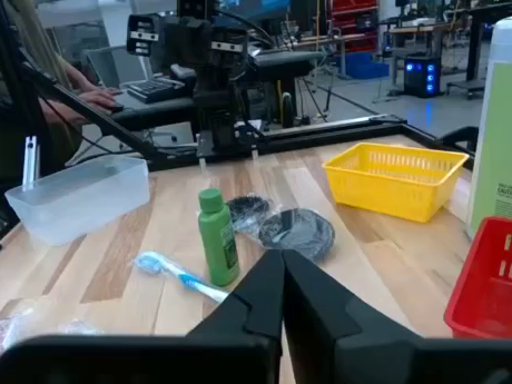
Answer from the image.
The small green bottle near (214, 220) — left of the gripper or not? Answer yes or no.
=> yes
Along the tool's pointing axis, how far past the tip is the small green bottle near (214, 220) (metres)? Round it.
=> Close to 0.22 metres.
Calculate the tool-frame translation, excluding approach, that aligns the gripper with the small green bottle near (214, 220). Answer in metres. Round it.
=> You'd move 0.04 metres left and 0.08 metres down.
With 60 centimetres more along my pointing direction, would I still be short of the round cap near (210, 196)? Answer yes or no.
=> no
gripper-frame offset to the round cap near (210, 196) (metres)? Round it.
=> It's 0.05 metres left, 0.06 metres down and 0.23 metres forward.
